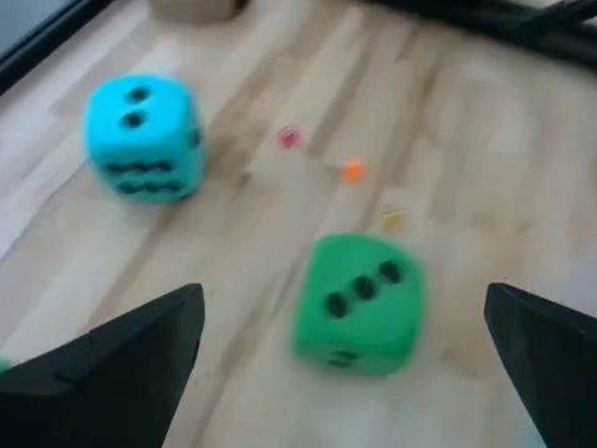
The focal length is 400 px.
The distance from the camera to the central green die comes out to two hundred fifty millimetres.
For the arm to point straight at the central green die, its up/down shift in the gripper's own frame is seventy-four millimetres down.
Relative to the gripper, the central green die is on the right.
